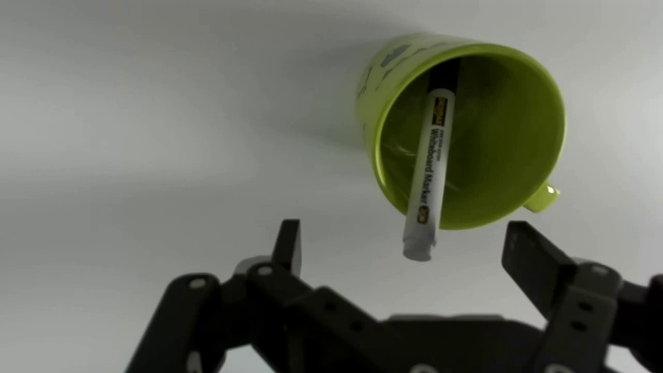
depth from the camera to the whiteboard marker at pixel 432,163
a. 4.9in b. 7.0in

b

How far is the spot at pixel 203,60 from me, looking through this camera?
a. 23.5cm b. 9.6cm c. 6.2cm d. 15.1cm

a

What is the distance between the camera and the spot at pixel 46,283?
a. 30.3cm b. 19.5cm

a

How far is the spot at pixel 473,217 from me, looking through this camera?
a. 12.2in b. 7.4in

b

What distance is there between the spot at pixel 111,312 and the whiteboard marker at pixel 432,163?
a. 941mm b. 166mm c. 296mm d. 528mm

c

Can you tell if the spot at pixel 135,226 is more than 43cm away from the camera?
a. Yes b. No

b

